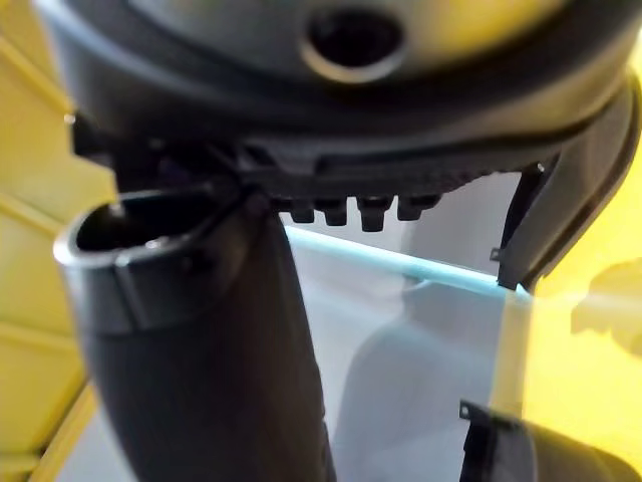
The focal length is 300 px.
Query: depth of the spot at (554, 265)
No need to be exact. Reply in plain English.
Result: I'd estimate 6 inches.
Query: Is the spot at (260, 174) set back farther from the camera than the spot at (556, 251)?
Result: No.
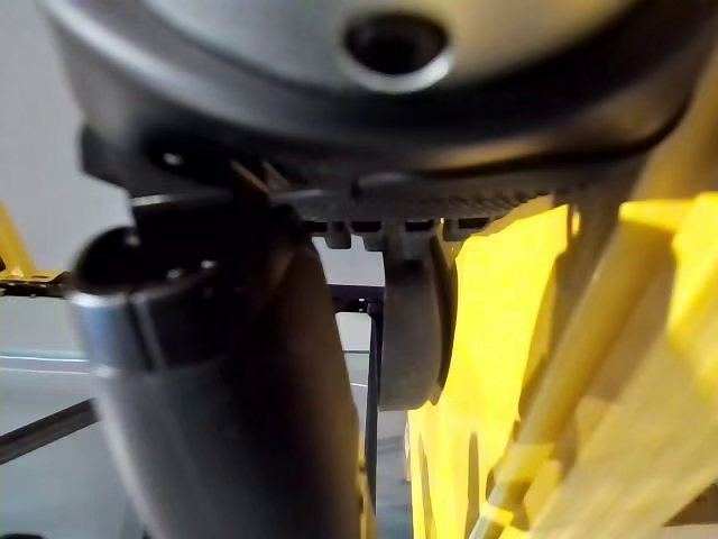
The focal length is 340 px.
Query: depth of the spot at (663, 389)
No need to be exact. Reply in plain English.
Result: I'd estimate 3 inches.
